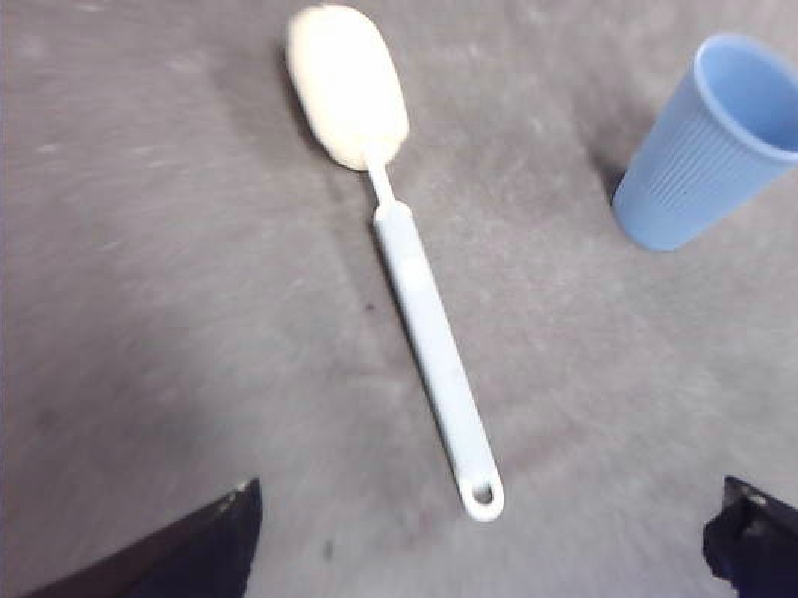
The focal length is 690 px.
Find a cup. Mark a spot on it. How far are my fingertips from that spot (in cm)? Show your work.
Where the fingertips would meet: at (491, 503), depth: about 13.3 cm
Cup: at (700, 170), depth: about 36.2 cm
Forward = object depth - fingertip depth = 36.2 - 13.3 = 22.9 cm
Right of the fingertips: about 11.0 cm
Down from the fingertips: about -12.9 cm
Straight-line distance = sqrt(forward^2 + right^2 + down^2) = sqrt(22.9^2 + 11.0^2 + (-12.9)^2) = 28.5 cm
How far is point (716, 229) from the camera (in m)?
0.465
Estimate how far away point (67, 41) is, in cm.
35.4
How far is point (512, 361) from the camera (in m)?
0.361
